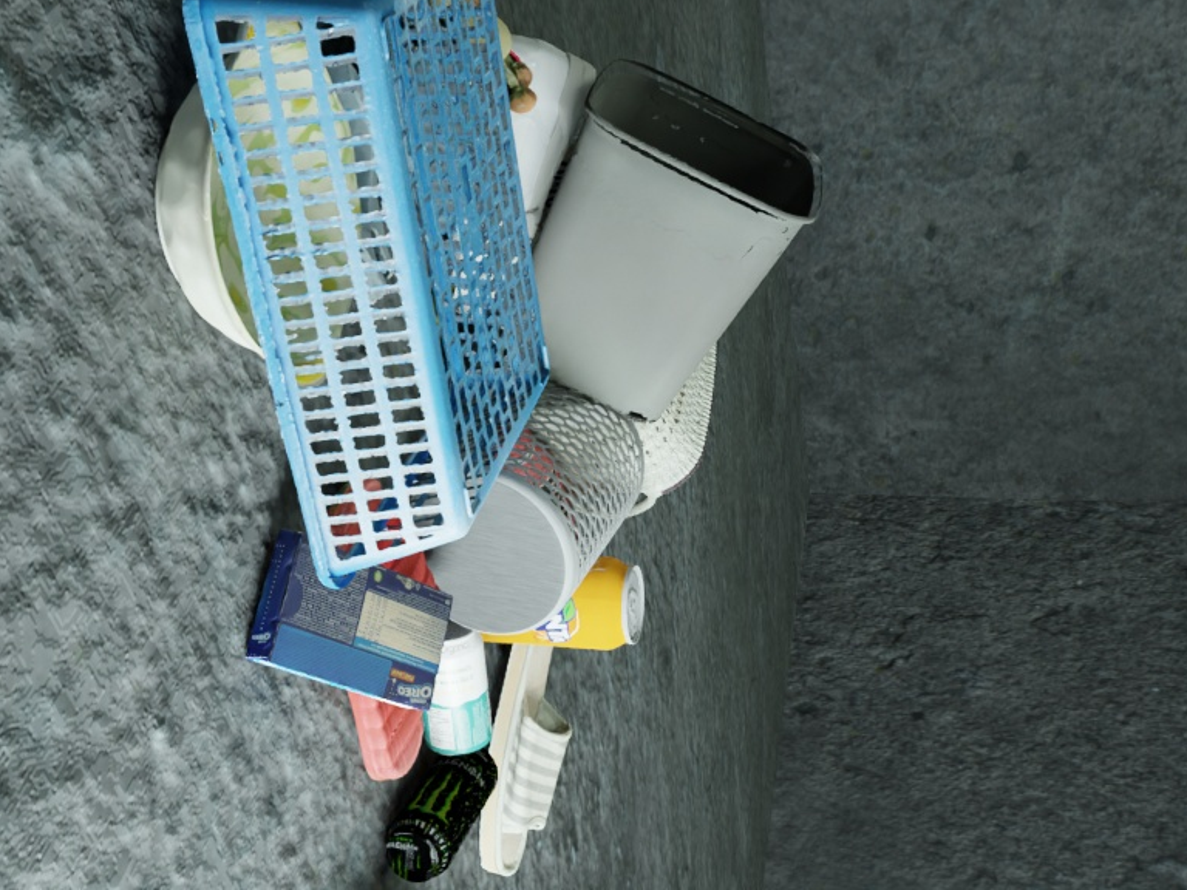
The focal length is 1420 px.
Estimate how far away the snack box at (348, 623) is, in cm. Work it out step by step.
Opposite edges: (260, 589), (443, 646)
True size ≈ 12.3 cm
Size in the image = √((443 - 260)² + (646 - 589)²) = 192 px
Depth = focal length · true size / size in the image = 1420 · 12.3 / 192 = 91.0 cm
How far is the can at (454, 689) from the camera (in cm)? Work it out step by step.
Opposite edges: (451, 623), (450, 757)
True size ≈ 10.6 cm
Size in the image = √((451 - 450)² + (757 - 623)²) = 134 px
Depth = focal length · true size / size in the image = 1420 · 10.6 / 134 = 112.3 cm
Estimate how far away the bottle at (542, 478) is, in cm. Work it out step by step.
Opposite edges: (506, 461), (573, 510)
True size ≈ 7.7 cm
Size in the image = √((573 - 506)² + (510 - 461)²) = 83 px
Depth = focal length · true size / size in the image = 1420 · 7.7 / 83 = 131.7 cm
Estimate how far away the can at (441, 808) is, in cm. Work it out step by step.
Opposite edges: (483, 750), (403, 879)
True size ≈ 11.8 cm
Size in the image = √((483 - 403)² + (879 - 750)²) = 152 px
Depth = focal length · true size / size in the image = 1420 · 11.8 / 152 = 110.2 cm
